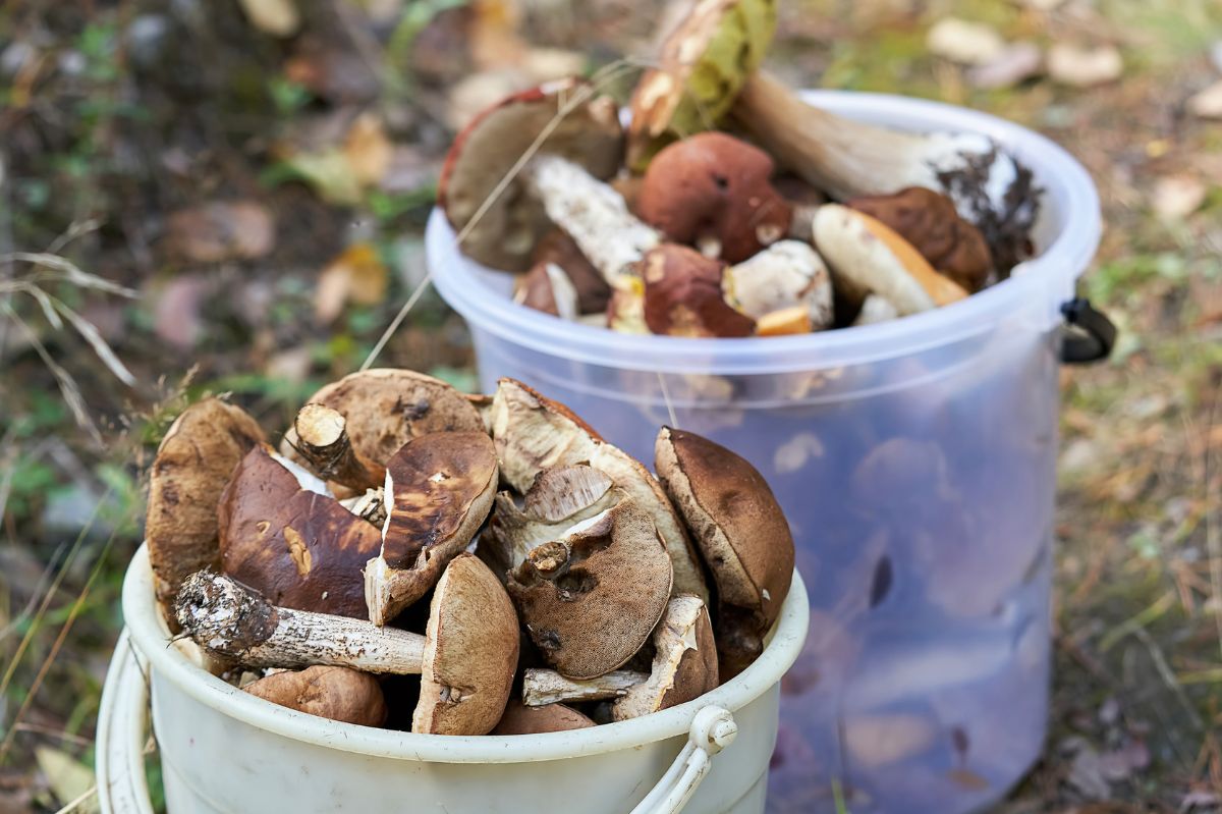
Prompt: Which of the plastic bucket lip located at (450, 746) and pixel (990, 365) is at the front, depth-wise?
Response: the plastic bucket lip located at (450, 746)

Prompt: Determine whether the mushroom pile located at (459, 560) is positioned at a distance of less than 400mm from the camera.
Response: no

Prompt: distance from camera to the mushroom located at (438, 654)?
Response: roughly 589mm

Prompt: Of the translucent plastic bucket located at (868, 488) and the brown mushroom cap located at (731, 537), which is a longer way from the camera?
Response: the translucent plastic bucket

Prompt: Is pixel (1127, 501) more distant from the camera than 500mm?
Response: yes

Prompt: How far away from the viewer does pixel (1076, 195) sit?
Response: roughly 924mm

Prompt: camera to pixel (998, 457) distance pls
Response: roughly 868mm

